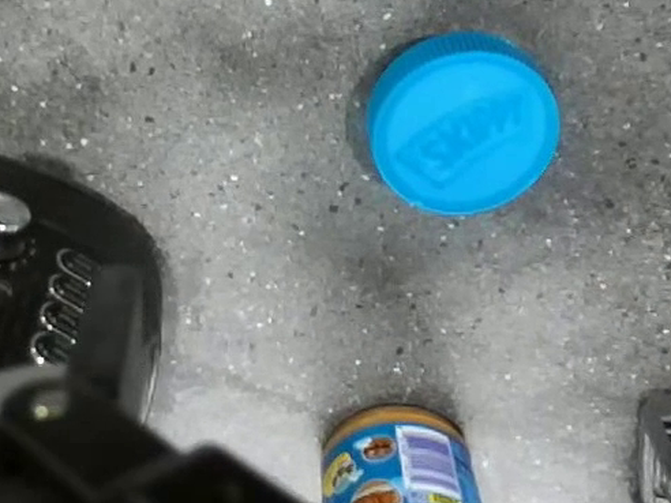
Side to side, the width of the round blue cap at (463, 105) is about 7.3 cm.
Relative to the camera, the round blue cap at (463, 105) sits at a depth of 38.1 cm.
